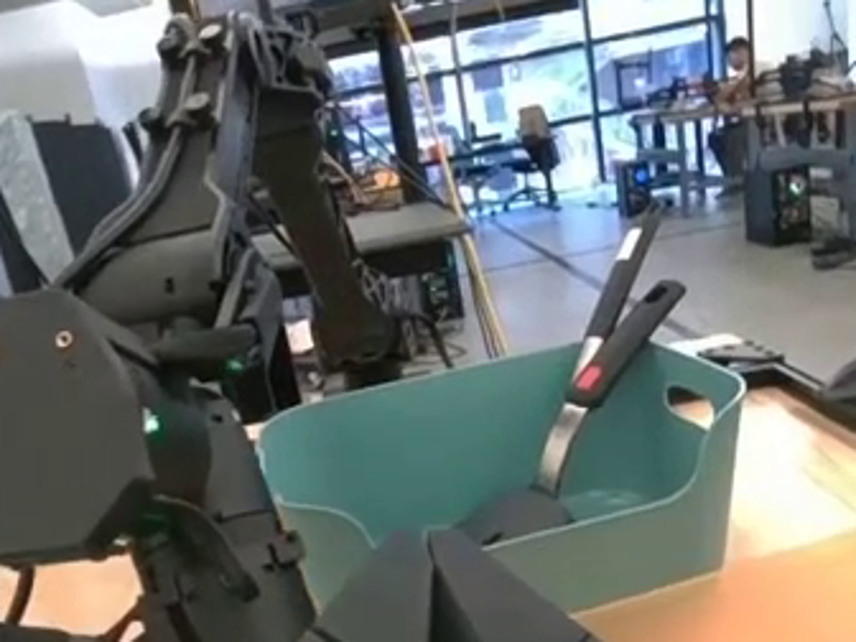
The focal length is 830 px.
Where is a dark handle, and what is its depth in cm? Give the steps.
Position in the image: (615, 355)
Opposite edges: (577, 404), (672, 281)
Apparent span = √((672 − 577)² + (404 − 281)²) = 155 px
Real span ≈ 11.2 cm
Distance = focal length × real span ÷ apparent span = 830 × 11.2 ÷ 155 = 60.0 cm
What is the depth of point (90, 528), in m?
0.228
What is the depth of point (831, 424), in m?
0.657
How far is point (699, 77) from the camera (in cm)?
506.9
